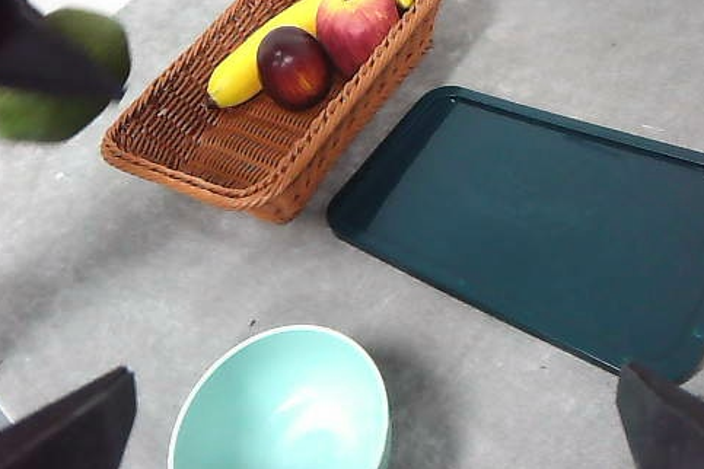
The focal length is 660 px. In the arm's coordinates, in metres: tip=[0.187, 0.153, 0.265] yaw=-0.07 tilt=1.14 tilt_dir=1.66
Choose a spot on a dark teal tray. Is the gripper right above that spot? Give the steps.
Dark teal tray: at (553, 223)
Spot straight below the gripper: below the picture
Offset right in the picture ≈ 0.045 m
Offset up in the picture ≈ 0.231 m
Picture right, in the arm's axes = (cos(yaw), sin(yaw)) = (cos(-0.07), sin(-0.07)) = (0.998, -0.070)
Picture up, in the arm's axes = (-sin(yaw), cos(yaw)) = (0.070, 0.998)
Move = offset right × picture right + offset up × picture up = 0.045 × (0.998, -0.070) + 0.231 × (0.070, 0.998) = (0.061, 0.227) m
Goal = tip + move = (0.187, 0.153) + (0.061, 0.227) = (0.248, 0.380) m
Distance to move = √(0.061² + 0.227²) = 0.235 m
Lined up (within 0.02 m)? 0.235 ≥ 0.02, so no
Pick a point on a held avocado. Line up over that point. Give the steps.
Held avocado: at (41, 114)
Spot straight below the gripper: below the picture
Offset right in the picture ≈ -0.205 m
Offset up in the picture ≈ 0.221 m
Picture right, in the arm's axes = (cos(yaw), sin(yaw)) = (cos(-0.07), sin(-0.07)) = (0.998, -0.070)
Picture up, in the arm's axes = (-sin(yaw), cos(yaw)) = (0.070, 0.998)
Move = offset right × picture right + offset up × picture up = -0.205 × (0.998, -0.070) + 0.221 × (0.070, 0.998) = (-0.189, 0.235) m
Goal = tip + move = (0.187, 0.153) + (-0.189, 0.235) = (-0.002, 0.388) m
Distance to move = √((-0.189)² + 0.235²) = 0.302 m
Lined up already (within 0.02 m)? 0.302 ≥ 0.02, so no
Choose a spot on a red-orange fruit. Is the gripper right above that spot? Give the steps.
Red-orange fruit: at (354, 22)
Spot straight below the gripper: below the picture
Offset right in the picture ≈ -0.068 m
Offset up in the picture ≈ 0.410 m
Picture right, in the arm's axes = (cos(yaw), sin(yaw)) = (cos(-0.07), sin(-0.07)) = (0.998, -0.070)
Picture up, in the arm's axes = (-sin(yaw), cos(yaw)) = (0.070, 0.998)
Move = offset right × picture right + offset up × picture up = -0.068 × (0.998, -0.070) + 0.410 × (0.070, 0.998) = (-0.039, 0.414) m
Goal = tip + move = (0.187, 0.153) + (-0.039, 0.414) = (0.148, 0.567) m
Distance to move = √((-0.039)² + 0.414²) = 0.416 m
Lined up (within 0.02 m)? 0.416 ≥ 0.02, so no
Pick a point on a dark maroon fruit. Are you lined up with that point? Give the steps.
Dark maroon fruit: at (292, 64)
Spot straight below the gripper: below the picture
Offset right in the picture ≈ -0.124 m
Offset up in the picture ≈ 0.389 m
Picture right, in the arm's axes = (cos(yaw), sin(yaw)) = (cos(-0.07), sin(-0.07)) = (0.998, -0.070)
Picture up, in the arm's axes = (-sin(yaw), cos(yaw)) = (0.070, 0.998)
Move = offset right × picture right + offset up × picture up = -0.124 × (0.998, -0.070) + 0.389 × (0.070, 0.998) = (-0.097, 0.397) m
Goal = tip + move = (0.187, 0.153) + (-0.097, 0.397) = (0.090, 0.550) m
Distance to move = √((-0.097)² + 0.397²) = 0.409 m
Lined up (within 0.02 m)? 0.409 ≥ 0.02, so no
